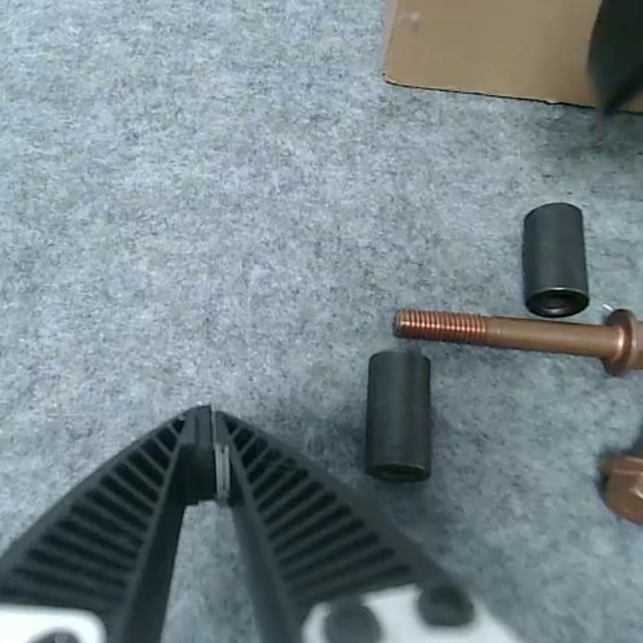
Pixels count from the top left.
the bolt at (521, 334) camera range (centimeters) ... 15
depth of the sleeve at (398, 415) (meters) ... 0.14
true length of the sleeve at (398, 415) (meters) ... 0.03
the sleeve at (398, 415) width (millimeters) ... 15
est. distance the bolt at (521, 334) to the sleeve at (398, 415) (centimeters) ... 4
